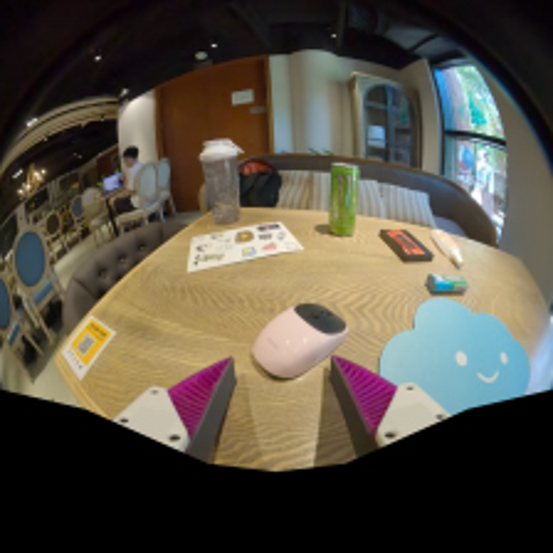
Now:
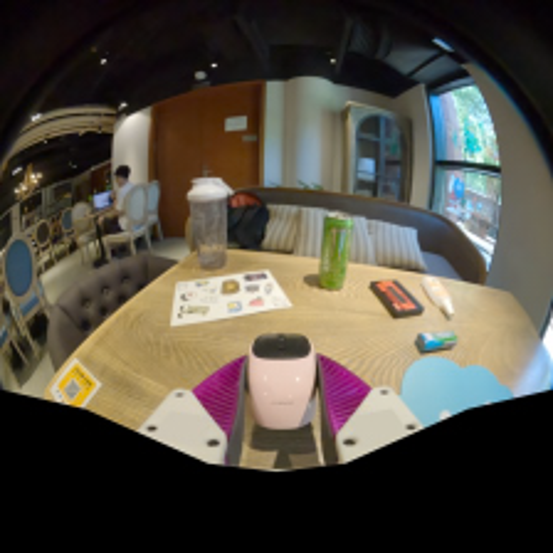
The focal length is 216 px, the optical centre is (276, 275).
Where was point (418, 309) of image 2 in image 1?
[428, 256]
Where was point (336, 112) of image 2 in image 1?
[343, 82]
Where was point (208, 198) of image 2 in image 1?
[220, 156]
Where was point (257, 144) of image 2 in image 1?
[266, 115]
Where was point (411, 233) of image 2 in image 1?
[422, 198]
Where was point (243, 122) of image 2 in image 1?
[249, 95]
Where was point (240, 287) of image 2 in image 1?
[254, 236]
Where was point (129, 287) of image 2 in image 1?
[145, 253]
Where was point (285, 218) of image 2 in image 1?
[297, 183]
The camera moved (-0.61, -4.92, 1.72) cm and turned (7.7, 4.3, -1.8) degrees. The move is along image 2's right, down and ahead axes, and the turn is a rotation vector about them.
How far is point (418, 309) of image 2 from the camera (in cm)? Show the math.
Match in image 1: (428, 256)
Lens distortion: too large to triangulate
Estimated depth ≈ 35.3 cm
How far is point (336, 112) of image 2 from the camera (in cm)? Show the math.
Match in image 1: (343, 82)
Lens distortion: too large to triangulate
Estimated depth ≈ 219.8 cm
